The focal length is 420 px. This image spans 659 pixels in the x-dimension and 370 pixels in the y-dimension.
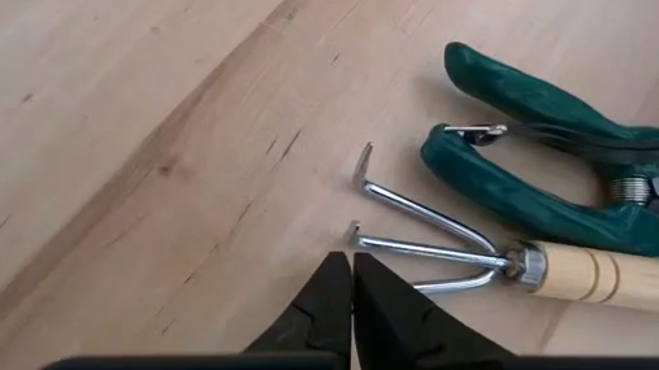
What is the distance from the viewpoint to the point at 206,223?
0.12 meters

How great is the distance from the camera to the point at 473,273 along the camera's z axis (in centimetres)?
13.9

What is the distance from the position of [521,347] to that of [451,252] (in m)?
0.04

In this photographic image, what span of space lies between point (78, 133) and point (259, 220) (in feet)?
0.18

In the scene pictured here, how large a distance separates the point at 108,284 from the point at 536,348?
5.36 inches

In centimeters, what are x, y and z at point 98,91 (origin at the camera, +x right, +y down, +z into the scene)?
(-6.5, -2.6, 11.5)

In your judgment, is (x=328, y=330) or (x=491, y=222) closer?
(x=328, y=330)

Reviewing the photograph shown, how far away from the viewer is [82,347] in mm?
103

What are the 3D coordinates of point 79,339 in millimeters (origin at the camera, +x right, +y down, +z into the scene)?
(-64, 40, 103)

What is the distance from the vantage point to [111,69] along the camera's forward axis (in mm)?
117

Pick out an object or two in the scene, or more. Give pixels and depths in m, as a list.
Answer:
- wooden-handled mini rake (504, 266): 0.133 m
- green-handled pruning shears (545, 160): 0.156 m

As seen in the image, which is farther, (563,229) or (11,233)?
(563,229)

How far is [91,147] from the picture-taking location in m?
0.11

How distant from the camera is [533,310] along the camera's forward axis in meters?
0.14

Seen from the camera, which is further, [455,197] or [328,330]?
[455,197]

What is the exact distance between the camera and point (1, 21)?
111 mm

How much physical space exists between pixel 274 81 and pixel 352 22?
0.04 m

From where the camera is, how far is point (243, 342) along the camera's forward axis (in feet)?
0.38
